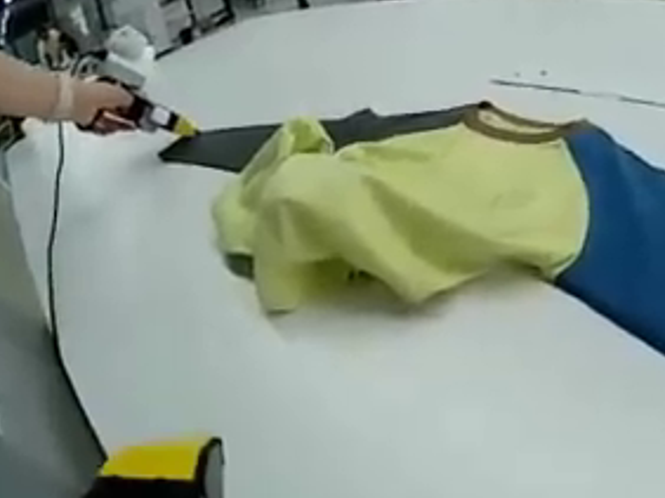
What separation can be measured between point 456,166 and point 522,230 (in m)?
0.125

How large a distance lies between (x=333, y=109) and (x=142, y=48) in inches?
11.58

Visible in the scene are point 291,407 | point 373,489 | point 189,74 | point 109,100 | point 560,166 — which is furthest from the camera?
point 189,74

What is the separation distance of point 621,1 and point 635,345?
0.968 m

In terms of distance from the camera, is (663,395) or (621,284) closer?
(663,395)

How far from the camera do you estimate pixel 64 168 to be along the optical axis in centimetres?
89.5

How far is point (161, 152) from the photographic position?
2.425 ft

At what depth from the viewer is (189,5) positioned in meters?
5.414

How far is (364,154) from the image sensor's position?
47.6cm

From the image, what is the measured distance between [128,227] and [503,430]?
0.481m

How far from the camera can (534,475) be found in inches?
7.70

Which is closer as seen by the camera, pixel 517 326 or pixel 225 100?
pixel 517 326

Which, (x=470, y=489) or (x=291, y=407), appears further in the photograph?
(x=291, y=407)

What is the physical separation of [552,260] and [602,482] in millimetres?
149

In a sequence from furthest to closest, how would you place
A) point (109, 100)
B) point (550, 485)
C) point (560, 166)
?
point (109, 100) → point (560, 166) → point (550, 485)

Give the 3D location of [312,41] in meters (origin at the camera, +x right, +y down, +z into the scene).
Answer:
(-0.068, -0.496, 1.138)

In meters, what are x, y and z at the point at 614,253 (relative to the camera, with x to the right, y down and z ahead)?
(0.178, 0.005, 0.281)

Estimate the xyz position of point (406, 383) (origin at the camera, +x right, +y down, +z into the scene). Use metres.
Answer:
(0.039, 0.074, 0.265)

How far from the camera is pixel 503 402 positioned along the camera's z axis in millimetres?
234

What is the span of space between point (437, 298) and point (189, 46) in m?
1.838

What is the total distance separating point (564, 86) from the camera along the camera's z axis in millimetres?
528

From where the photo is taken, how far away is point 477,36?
808 millimetres

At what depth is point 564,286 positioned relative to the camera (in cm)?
27.9
